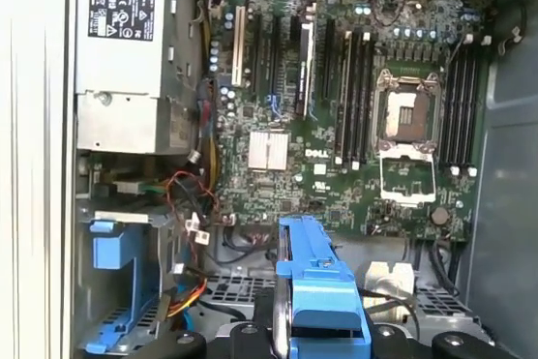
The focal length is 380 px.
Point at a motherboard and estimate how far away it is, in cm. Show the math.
Position in the image: (352, 80)
Endpoints: (218, 99), (481, 108)
Size in the image = √((481 - 218)² + (108 - 99)²) = 263 px
Physical size ≈ 30.6 cm
Depth = focal length × physical size / size in the image = 380 × 30.6 / 263 = 44.2 cm
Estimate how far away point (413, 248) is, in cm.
47.4
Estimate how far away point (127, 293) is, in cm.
42.1
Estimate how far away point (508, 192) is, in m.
0.394
